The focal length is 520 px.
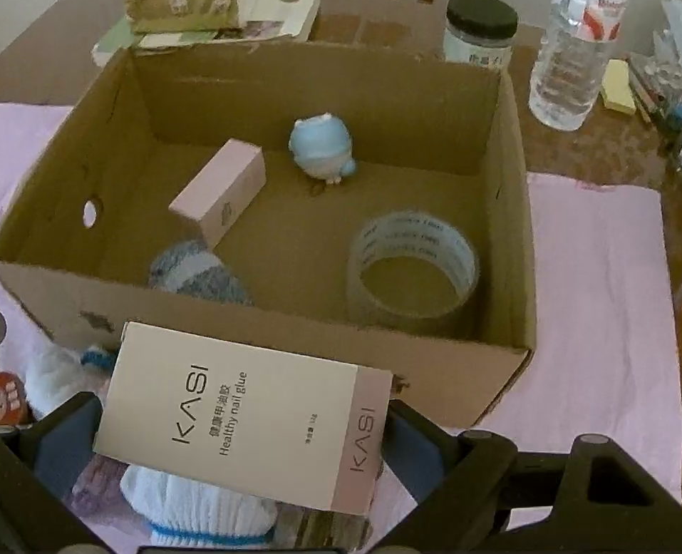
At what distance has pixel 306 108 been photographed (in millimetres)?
398

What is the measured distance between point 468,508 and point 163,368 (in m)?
0.089

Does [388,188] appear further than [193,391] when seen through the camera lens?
Yes

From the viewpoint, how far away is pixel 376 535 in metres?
0.270

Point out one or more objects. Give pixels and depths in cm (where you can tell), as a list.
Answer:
- blue figurine (321, 150): 38.0 cm
- small pink box (221, 192): 36.1 cm
- tape roll (413, 267): 37.2 cm
- water bottle (581, 21)
- pink-and-white KASI nail glue box (246, 421): 12.7 cm
- cardboard box (403, 356): 24.1 cm

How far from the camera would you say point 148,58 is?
0.371 meters

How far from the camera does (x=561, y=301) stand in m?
0.361

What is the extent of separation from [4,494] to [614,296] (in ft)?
1.305

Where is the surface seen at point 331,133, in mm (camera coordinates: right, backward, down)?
(-5, -380, -104)

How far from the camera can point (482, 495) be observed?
7.5 centimetres

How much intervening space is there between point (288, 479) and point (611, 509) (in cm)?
7.9

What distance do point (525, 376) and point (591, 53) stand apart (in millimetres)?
282

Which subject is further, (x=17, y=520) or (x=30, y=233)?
(x=30, y=233)

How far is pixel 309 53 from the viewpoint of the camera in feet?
1.174

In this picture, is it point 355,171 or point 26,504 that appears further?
point 355,171

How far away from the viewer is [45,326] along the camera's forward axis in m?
0.305

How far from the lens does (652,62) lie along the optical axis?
1.817 feet

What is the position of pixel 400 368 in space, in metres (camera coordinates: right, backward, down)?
(0.029, -0.253, 0.044)
